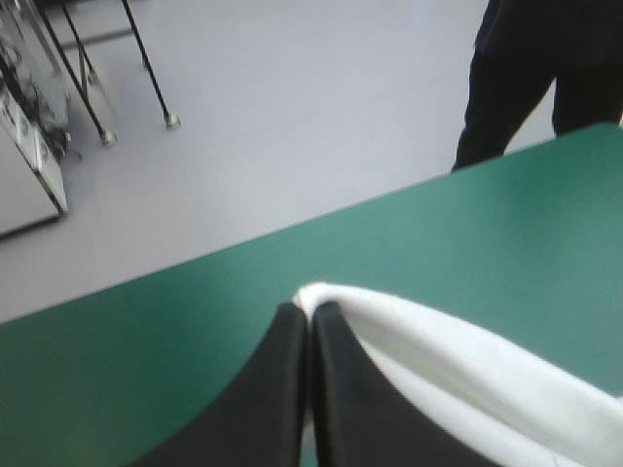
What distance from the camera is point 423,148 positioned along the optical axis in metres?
2.222

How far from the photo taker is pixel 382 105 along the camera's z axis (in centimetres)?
254.9

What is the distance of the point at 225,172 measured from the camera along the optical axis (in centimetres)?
227.3

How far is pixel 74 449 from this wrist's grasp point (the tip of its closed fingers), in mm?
605

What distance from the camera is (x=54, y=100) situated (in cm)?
258.0

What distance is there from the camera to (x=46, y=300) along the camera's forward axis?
1813 millimetres

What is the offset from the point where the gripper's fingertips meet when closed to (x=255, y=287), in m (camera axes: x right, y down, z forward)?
(-0.082, 0.090, 0.626)

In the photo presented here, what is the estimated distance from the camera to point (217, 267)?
790 mm

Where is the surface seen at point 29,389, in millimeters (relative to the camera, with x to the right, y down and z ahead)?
(-376, 245, 659)

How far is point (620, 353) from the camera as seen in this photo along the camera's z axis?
0.589 metres

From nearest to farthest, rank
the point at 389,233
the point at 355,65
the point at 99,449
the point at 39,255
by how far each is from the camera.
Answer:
1. the point at 99,449
2. the point at 389,233
3. the point at 39,255
4. the point at 355,65

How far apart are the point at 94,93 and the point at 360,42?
1.737 metres

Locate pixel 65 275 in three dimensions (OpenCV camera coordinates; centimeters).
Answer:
(-94.2, 25.9, 189.3)

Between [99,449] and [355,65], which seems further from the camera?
[355,65]

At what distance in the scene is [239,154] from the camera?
2369 millimetres

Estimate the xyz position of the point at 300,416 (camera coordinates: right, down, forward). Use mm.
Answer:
(-1, 37, 86)

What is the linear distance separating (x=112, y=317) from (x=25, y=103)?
1.904 metres

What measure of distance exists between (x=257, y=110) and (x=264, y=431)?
8.811 feet

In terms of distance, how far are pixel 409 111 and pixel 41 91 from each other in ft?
6.096

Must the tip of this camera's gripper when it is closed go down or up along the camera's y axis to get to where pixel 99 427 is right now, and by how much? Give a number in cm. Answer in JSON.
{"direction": "down", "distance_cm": 24.0}

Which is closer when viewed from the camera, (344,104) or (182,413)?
(182,413)

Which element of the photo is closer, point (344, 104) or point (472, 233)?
point (472, 233)

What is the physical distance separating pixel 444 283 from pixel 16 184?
184.3cm

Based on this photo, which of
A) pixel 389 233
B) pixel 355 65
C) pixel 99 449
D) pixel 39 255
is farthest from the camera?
pixel 355 65

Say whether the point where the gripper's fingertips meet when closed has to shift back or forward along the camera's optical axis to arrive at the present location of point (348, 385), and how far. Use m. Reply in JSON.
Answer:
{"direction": "back", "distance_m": 0.041}

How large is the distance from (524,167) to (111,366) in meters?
0.754

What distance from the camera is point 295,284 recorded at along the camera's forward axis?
74.0 centimetres
